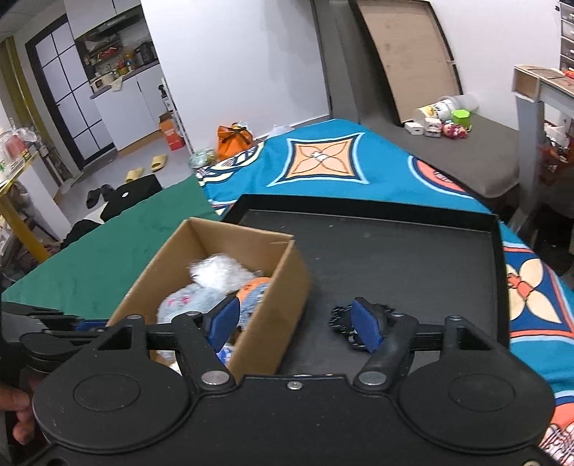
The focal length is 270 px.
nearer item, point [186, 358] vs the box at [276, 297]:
Point [186, 358]
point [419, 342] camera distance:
8.2 centimeters
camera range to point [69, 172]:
221.3 centimeters
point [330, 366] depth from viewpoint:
24.9 centimeters
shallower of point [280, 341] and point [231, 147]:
Point [280, 341]
